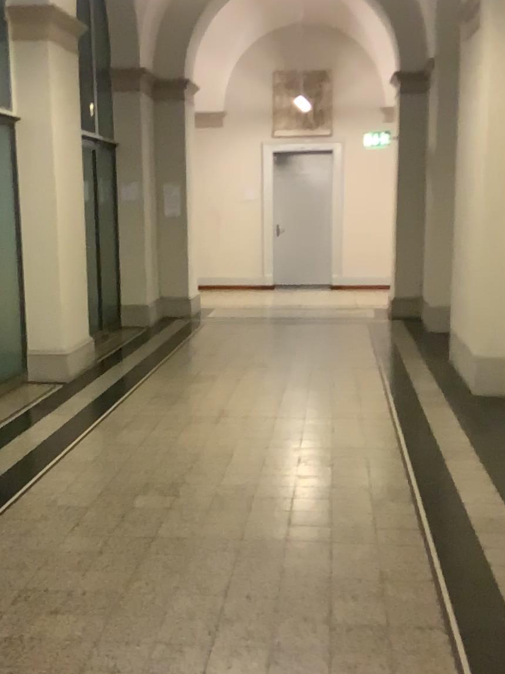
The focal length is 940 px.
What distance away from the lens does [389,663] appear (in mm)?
2986

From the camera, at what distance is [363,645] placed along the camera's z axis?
10.2 feet

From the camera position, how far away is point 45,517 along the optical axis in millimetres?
4403

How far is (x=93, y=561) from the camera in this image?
3.86 metres

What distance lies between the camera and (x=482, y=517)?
4.31 metres

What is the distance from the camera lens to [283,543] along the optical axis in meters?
4.04

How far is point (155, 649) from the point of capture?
309 centimetres
